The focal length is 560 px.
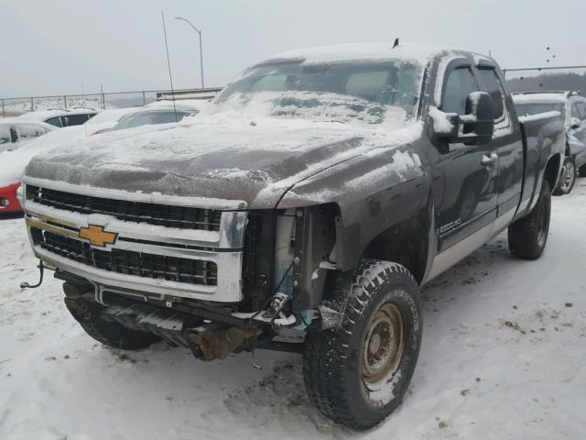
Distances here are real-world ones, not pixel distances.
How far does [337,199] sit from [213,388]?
162 cm

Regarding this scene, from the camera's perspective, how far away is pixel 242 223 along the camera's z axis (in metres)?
2.35

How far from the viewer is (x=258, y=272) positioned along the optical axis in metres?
2.51

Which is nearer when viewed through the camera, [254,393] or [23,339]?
[254,393]

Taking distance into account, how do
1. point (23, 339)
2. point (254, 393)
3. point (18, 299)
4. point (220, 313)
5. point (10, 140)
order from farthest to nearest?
point (10, 140) → point (18, 299) → point (23, 339) → point (254, 393) → point (220, 313)

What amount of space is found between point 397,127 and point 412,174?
1.47ft

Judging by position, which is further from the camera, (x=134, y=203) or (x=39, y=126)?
(x=39, y=126)

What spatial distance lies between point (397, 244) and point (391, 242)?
6cm

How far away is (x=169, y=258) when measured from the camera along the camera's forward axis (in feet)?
8.37

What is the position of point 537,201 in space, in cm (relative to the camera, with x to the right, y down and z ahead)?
(241, -18, 551)

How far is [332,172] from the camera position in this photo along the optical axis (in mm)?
2574

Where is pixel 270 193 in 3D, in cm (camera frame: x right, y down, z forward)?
(-9, -11, 235)

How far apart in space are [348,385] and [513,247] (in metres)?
3.68

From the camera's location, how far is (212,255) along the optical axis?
7.87 feet

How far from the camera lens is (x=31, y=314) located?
448 centimetres

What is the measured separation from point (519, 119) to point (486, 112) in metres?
1.68

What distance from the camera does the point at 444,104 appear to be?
3.78 metres

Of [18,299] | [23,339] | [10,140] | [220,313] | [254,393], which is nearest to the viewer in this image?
[220,313]

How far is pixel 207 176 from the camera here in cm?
246

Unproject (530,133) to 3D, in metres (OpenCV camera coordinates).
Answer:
(2.08, -0.76, 4.90)

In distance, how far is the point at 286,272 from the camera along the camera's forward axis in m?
2.52

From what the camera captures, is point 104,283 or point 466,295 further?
point 466,295

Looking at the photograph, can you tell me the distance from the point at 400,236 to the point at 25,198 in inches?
86.2
